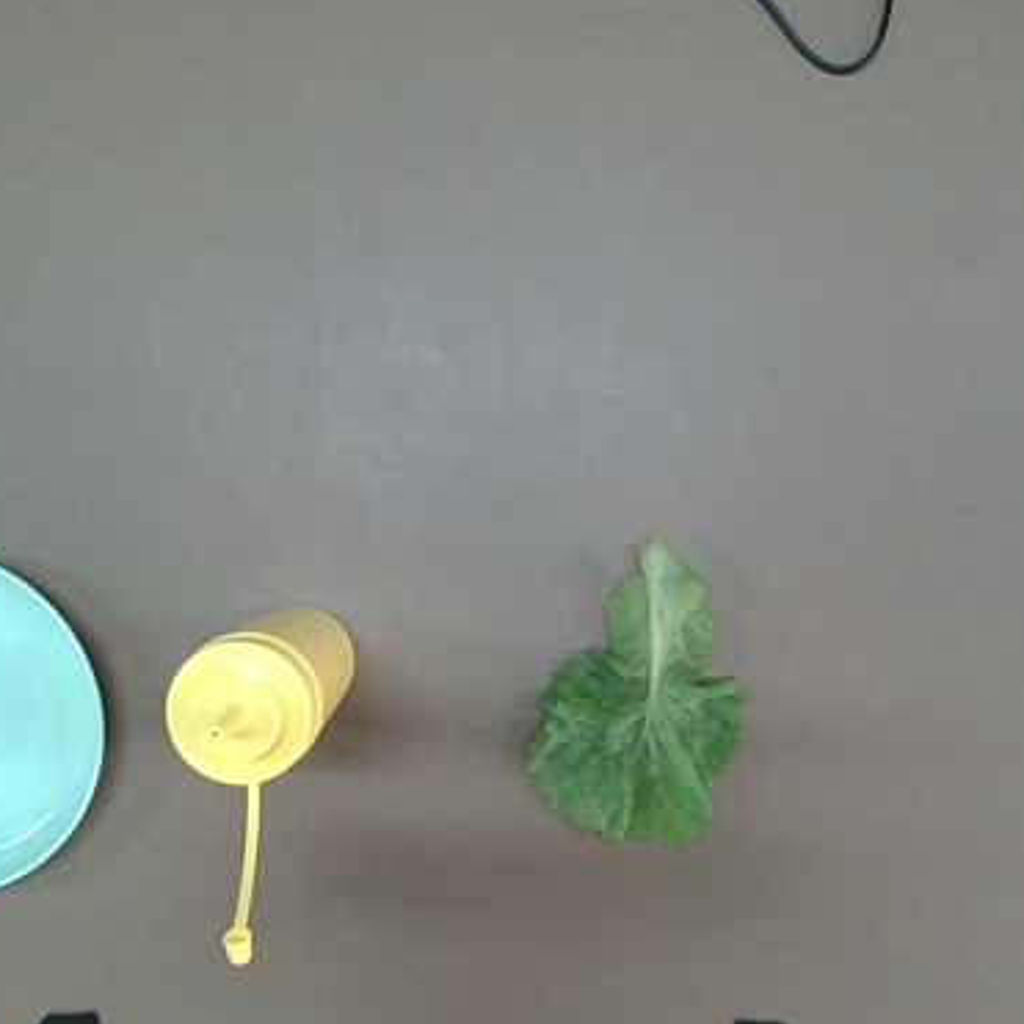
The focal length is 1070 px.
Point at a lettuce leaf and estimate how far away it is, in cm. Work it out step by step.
Location: (630, 749)
Edges: (590, 826), (706, 594)
Span in the image = √((706 - 590)² + (826 - 594)²) = 259 px
Actual span ≈ 14.6 cm
Depth = focal length · actual span / span in the image = 1070 · 14.6 / 259 = 60.3 cm
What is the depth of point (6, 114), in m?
0.57
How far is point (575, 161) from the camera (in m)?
0.57
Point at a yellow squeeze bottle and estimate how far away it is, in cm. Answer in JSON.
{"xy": [255, 696], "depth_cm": 43.6}
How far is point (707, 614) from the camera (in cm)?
59.9
